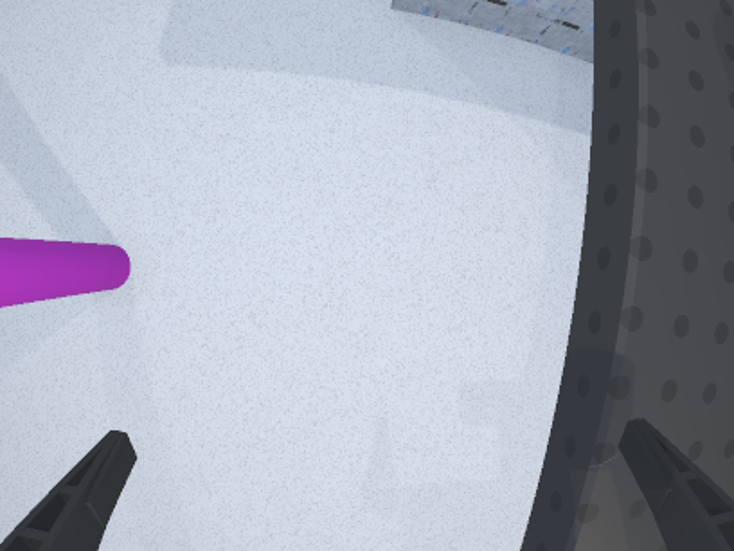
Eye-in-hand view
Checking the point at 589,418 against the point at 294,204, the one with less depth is the point at 589,418.
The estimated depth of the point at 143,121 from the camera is 86.2 centimeters.
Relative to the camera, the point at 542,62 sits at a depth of 94.6 centimeters.
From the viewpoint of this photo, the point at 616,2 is 12.5 centimeters away.
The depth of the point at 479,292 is 94.3 centimeters.
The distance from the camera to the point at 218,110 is 87.9 centimeters.
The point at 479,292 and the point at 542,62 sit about 54.0 centimeters from each other.
